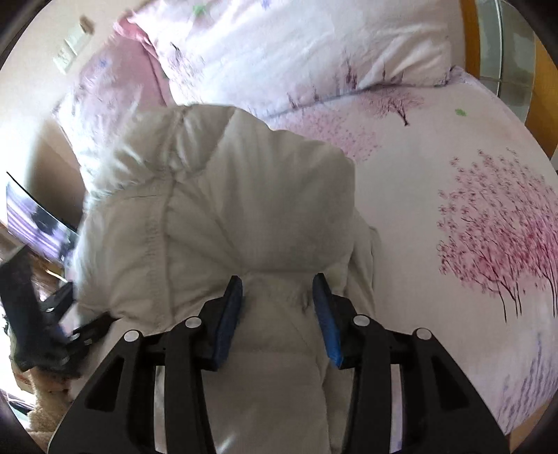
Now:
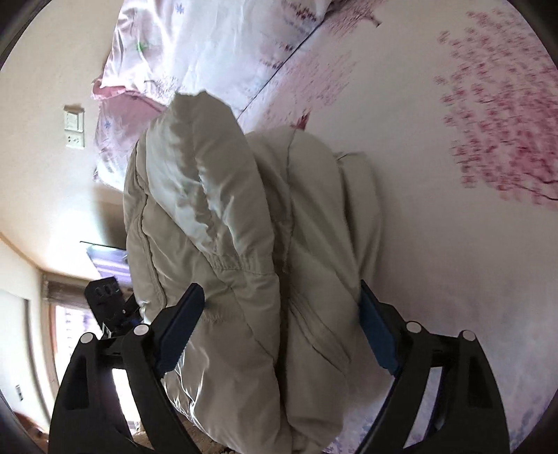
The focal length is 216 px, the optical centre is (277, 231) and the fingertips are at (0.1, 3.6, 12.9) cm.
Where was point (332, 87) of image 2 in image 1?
[349, 155]
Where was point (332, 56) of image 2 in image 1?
[356, 128]
